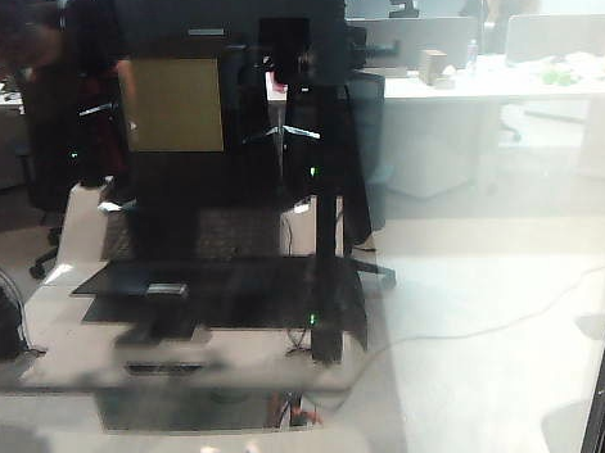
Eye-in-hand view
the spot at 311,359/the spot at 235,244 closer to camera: The spot at 311,359
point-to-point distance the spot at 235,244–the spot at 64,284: 41.2 centimetres
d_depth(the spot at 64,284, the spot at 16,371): 28.7 centimetres
